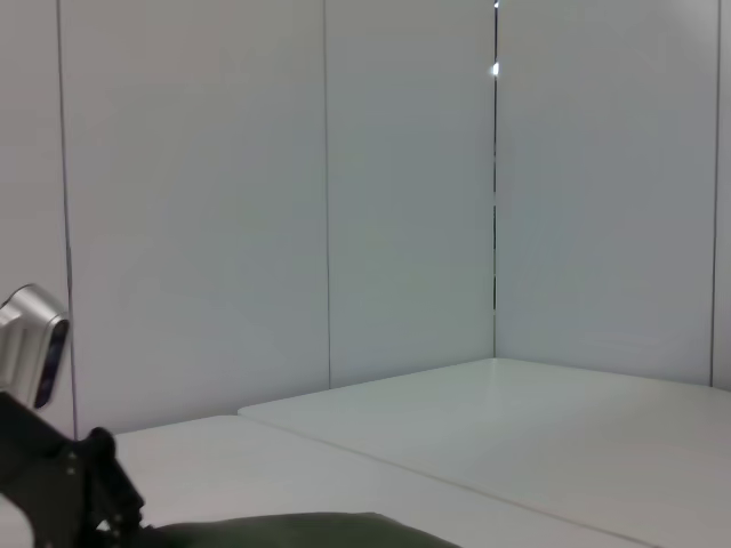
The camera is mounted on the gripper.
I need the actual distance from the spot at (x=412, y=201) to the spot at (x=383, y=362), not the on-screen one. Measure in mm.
275 mm
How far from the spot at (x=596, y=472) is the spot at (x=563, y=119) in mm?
688 mm
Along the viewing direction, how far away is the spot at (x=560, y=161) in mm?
1184 mm
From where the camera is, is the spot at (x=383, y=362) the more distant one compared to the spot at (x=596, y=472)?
yes
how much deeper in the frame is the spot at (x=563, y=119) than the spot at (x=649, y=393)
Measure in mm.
167 mm
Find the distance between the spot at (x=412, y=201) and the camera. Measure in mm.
1167 mm
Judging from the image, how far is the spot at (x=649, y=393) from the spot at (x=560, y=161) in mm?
413 mm
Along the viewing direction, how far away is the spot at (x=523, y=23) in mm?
1217 mm
